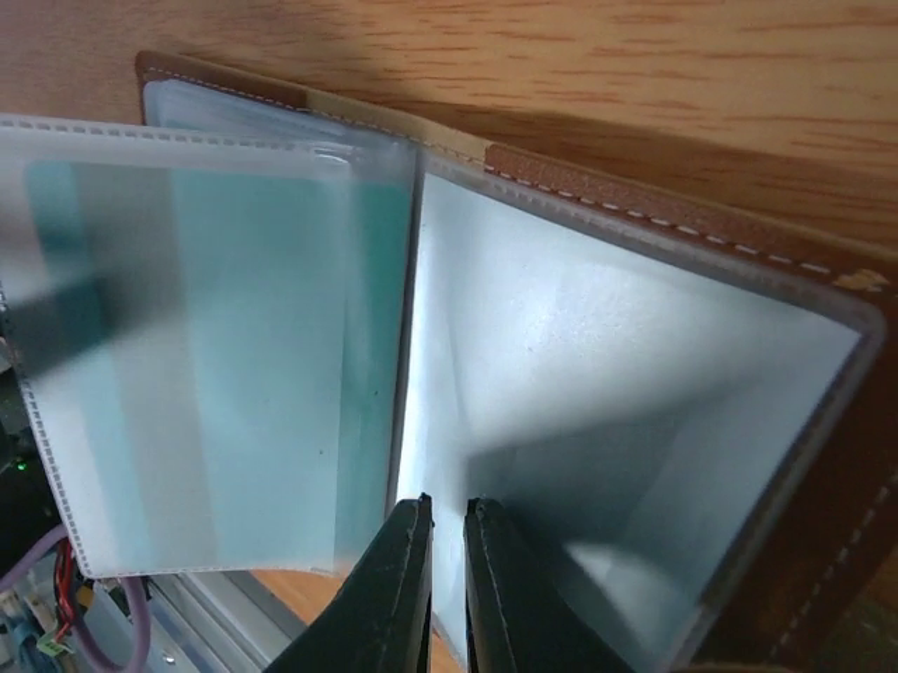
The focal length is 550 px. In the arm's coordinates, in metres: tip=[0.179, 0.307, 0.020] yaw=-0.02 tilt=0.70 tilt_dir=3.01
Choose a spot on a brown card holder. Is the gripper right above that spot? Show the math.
Brown card holder: at (828, 540)
Where the gripper would land: (463, 515)
Offset right in the picture ≈ 0.051 m
Offset up in the picture ≈ 0.022 m (measured in the arm's xy plane; from this camera angle, the point appears below the landing spot)
Picture right, in the arm's axes = (cos(yaw), sin(yaw)) = (cos(-0.02), sin(-0.02)) = (1.000, -0.020)
Picture up, in the arm's axes = (-sin(yaw), cos(yaw)) = (0.020, 1.000)
Move = offset right × picture right + offset up × picture up = 0.051 × (1.000, -0.020) + 0.022 × (0.020, 1.000) = (0.051, 0.021) m
Target = tip + move = (0.179, 0.307) + (0.051, 0.021) = (0.230, 0.328) m
Distance to move = √(0.051² + 0.021²) = 0.055 m
Lined up (within 0.02 m)? 0.055 ≥ 0.02, so no
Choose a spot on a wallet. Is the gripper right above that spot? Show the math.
Wallet: at (643, 365)
Where the gripper would land: (463, 515)
Offset right in the picture ≈ 0.027 m
Offset up in the picture ≈ 0.038 m
Picture right, in the arm's axes = (cos(yaw), sin(yaw)) = (cos(-0.02), sin(-0.02)) = (1.000, -0.020)
Picture up, in the arm's axes = (-sin(yaw), cos(yaw)) = (0.020, 1.000)
Move = offset right × picture right + offset up × picture up = 0.027 × (1.000, -0.020) + 0.038 × (0.020, 1.000) = (0.028, 0.037) m
Target = tip + move = (0.179, 0.307) + (0.028, 0.037) = (0.207, 0.344) m
Distance to move = √(0.028² + 0.037²) = 0.046 m
Lined up (within 0.02 m)? 0.046 ≥ 0.02, so no
